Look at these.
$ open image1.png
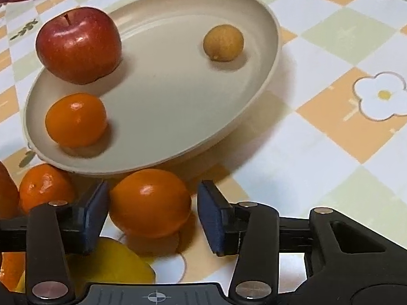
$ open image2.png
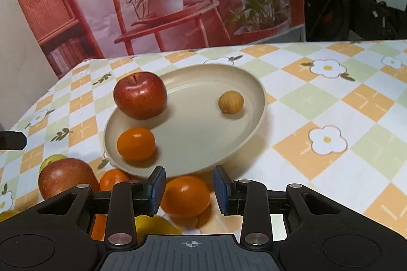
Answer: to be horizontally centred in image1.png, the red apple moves right.
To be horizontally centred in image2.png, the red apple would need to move right.
